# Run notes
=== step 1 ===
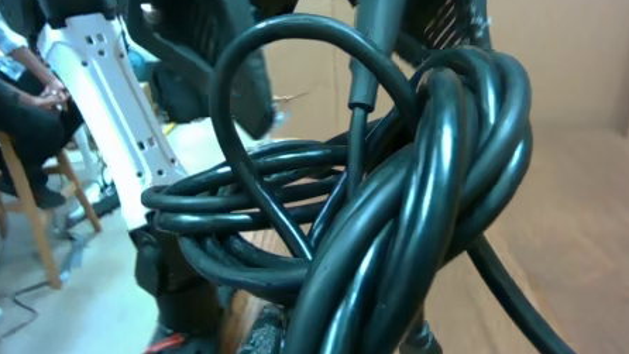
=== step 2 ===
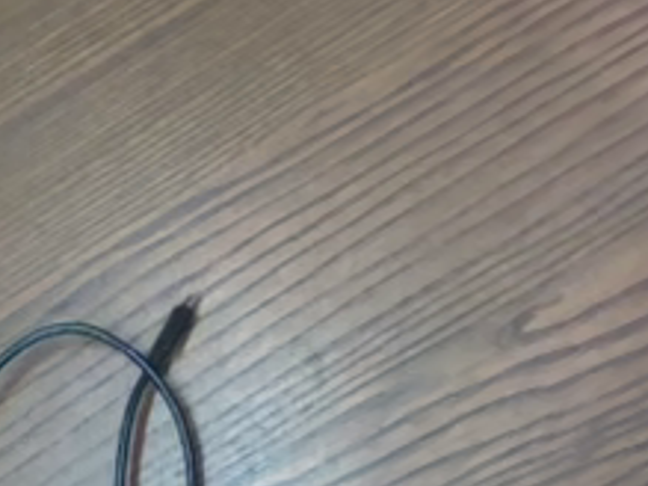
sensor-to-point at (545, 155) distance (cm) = 43.7
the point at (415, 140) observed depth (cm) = 44.2
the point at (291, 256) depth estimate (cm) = 42.8
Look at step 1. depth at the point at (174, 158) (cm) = 43.7
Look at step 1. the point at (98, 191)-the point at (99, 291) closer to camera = point at (99, 291)
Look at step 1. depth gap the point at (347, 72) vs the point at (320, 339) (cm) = 93.1
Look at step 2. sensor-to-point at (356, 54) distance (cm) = 45.6
